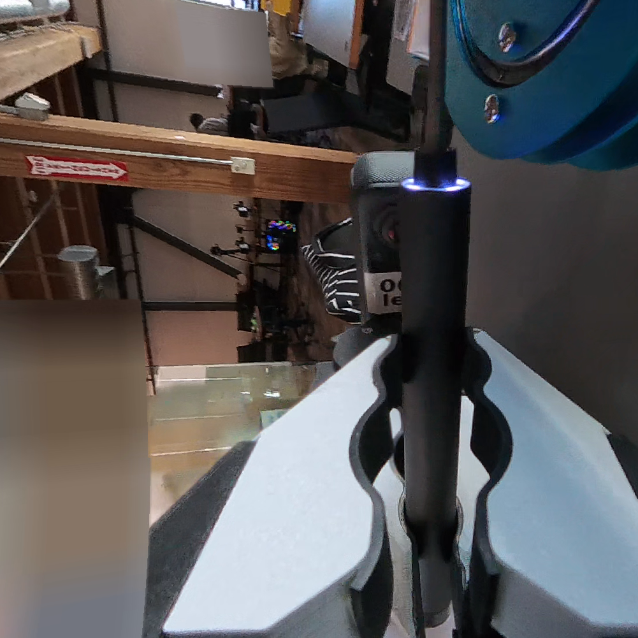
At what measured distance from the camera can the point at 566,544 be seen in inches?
2.54

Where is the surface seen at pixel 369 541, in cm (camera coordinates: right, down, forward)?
(0.8, 3.3, 7.2)

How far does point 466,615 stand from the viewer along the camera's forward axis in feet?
0.464

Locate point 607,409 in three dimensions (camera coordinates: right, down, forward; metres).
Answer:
(0.114, 0.035, 0.180)

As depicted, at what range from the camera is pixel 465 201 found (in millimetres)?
113

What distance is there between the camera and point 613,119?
0.310 ft

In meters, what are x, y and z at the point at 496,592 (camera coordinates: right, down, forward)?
(0.024, 0.038, 0.063)

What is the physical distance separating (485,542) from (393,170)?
0.562 feet

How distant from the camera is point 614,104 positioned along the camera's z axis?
9.3 centimetres

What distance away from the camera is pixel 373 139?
3.875m

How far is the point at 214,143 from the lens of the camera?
327.2 cm

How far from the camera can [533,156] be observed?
0.385 ft

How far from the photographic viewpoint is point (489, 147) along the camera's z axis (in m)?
0.126
